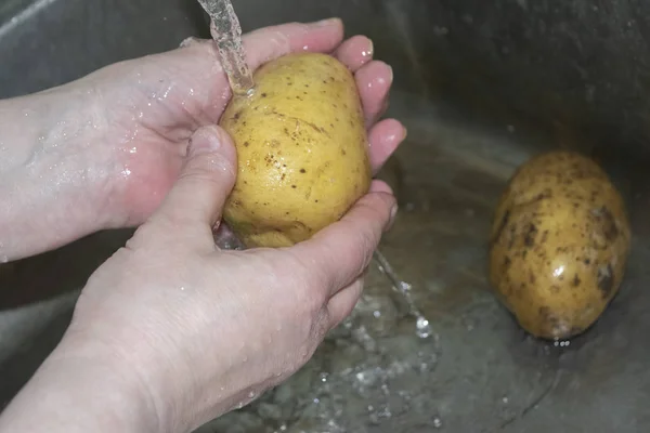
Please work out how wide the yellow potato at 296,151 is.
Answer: 76 millimetres
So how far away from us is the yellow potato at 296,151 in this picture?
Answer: 515 millimetres
